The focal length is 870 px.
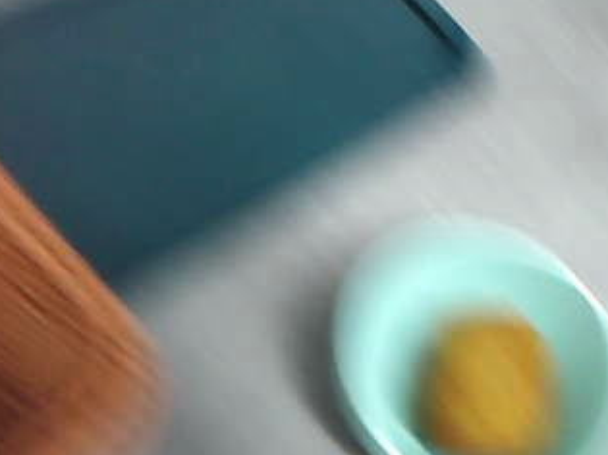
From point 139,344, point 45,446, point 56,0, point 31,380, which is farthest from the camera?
point 56,0

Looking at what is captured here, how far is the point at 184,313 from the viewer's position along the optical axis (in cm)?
37.7

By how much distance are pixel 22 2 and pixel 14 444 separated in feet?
0.693

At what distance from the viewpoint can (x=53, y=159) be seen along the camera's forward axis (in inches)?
15.63

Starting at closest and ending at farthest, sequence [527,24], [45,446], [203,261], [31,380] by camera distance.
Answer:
[45,446] < [31,380] < [203,261] < [527,24]

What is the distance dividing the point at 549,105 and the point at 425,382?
20.0 centimetres

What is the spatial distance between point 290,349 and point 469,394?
8.2 cm

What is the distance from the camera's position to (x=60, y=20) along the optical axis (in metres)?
0.435

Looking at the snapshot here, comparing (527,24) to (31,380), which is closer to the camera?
(31,380)

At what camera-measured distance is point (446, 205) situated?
17.19 inches

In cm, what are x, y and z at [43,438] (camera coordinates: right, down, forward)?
(-8.3, 6.8, 29.3)

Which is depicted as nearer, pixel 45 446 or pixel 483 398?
pixel 45 446

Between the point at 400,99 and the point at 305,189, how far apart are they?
0.262 feet

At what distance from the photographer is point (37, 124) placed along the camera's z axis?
0.404 metres

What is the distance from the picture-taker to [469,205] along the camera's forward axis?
44.0cm

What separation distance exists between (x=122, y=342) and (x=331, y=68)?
21.2 cm

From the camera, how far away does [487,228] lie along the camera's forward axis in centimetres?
43.5

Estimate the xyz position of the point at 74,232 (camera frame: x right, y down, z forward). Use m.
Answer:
(-0.093, 0.003, 0.382)

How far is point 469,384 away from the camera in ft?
1.137

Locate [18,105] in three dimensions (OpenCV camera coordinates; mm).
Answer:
(-121, -52, 407)

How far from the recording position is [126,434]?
0.948ft

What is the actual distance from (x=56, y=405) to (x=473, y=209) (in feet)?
0.726
